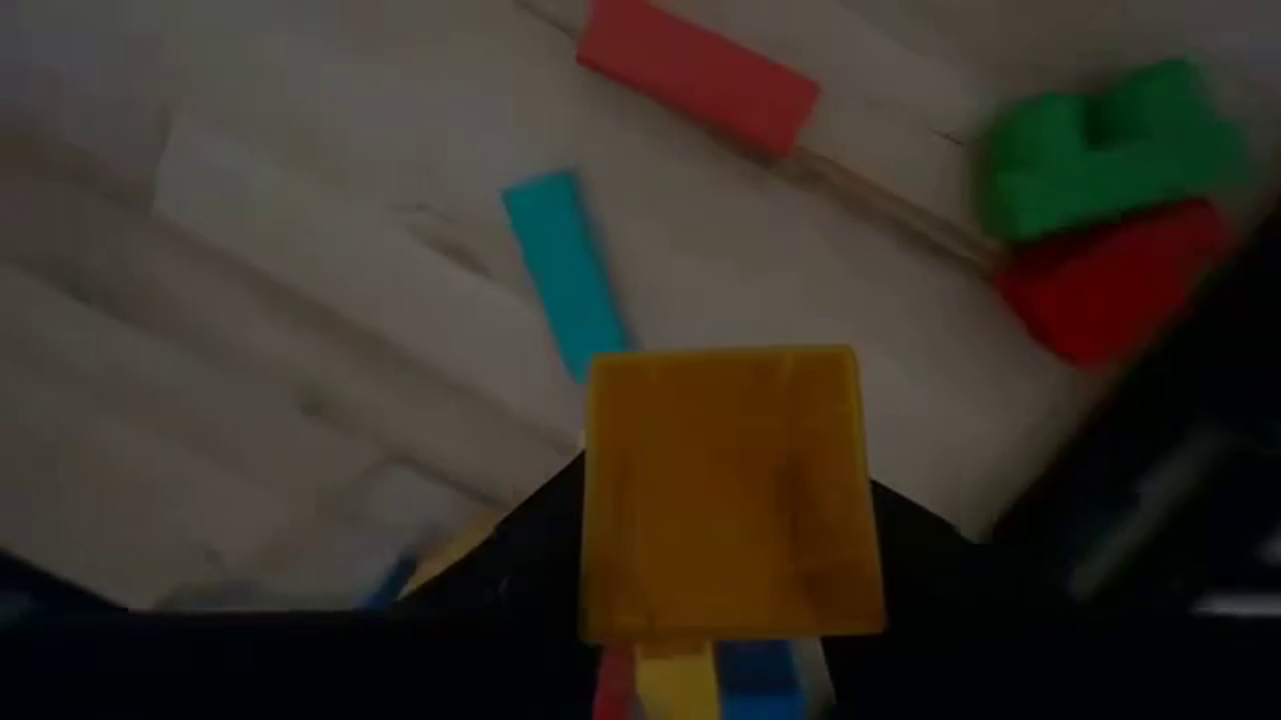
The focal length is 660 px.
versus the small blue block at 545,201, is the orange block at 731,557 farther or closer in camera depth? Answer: closer
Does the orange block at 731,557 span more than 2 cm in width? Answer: yes
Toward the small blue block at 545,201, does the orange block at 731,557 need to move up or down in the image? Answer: up
